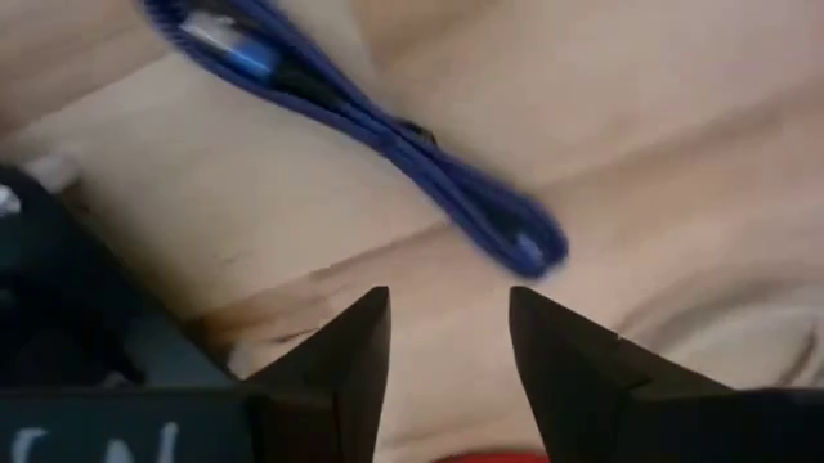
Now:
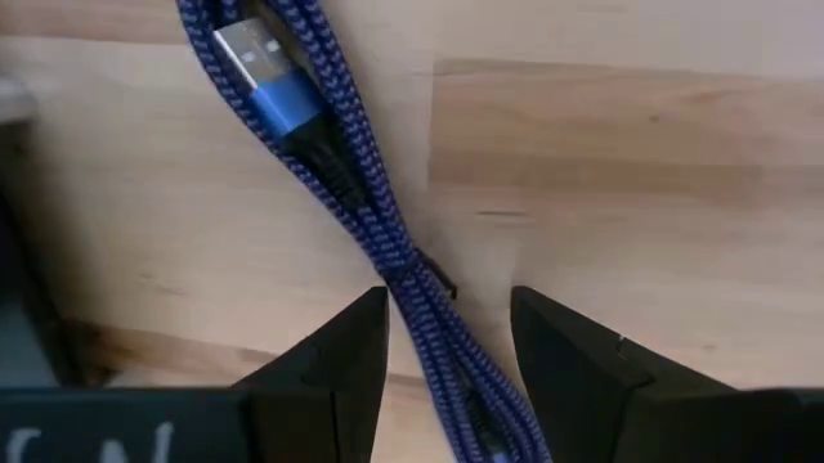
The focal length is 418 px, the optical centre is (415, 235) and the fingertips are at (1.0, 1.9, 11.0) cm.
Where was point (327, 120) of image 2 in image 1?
[290, 57]
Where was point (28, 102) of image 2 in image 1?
[71, 163]
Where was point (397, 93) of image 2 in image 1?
[322, 12]
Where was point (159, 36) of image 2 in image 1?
[140, 61]
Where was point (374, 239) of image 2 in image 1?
[361, 124]
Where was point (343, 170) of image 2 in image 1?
[317, 83]
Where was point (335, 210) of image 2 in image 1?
[326, 114]
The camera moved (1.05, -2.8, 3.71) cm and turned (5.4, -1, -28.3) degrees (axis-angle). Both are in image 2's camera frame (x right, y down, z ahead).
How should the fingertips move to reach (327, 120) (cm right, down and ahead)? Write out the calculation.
Match in image 1: (290, 57)
Lens distortion: small
Without the rotation = (290, 57) rotated by (-5.4, 1, 28.3) degrees = (388, 67)
Parallax in x = 388 - 327 = 61 px
Pixels from centre = 388 - 415 = -27 px
Depth = (focal length * move right - pixels from centre * move ahead) / parallax = (418 * 1.05 - (-27) * 3.71) / 61 = (438.9 - (-100.17)) / 61 = 539.07 / 61 = 8.8 cm
Right of the camera = (x - centre x) * depth / focal length = (327 - 415) * 8.8 / 418 = -1.9 cm
Down from the camera = (y - centre y) * depth / focal length = (120 - 235) * 8.8 / 418 = -2.4 cm
From the fingertips = (right, down, depth) - fingertips = (-1.9, -2.4, 8.8) - (1.0, 1.9, 11.0) = (-2.9, -4.3, -2.2) cm
Between the fingers? no
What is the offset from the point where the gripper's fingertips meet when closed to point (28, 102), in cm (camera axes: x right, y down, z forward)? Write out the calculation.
Match in image 1: (71, 163)
Lens distortion: small
Without the rotation = (71, 163) rotated by (-5.4, 1, 28.3) degrees = (155, 57)
Parallax in x = 155 - 28 = 127 px
Pixels from centre = 155 - 415 = -260 px
Depth = (focal length * move right - pixels from centre * move ahead) / parallax = (418 * 1.05 - (-260) * 3.71) / 127 = (438.9 - (-964.6)) / 127 = 1403.5 / 127 = 11.1 cm
Right of the camera ~ -10.4 cm
Down from the camera ~ -3.6 cm
From the fingertips = (right, down, depth) - fingertips = (-10.4, -3.6, 11.1) - (1.0, 1.9, 11.0) = (-11.4, -5.5, 0.1) cm
Between the fingers? no
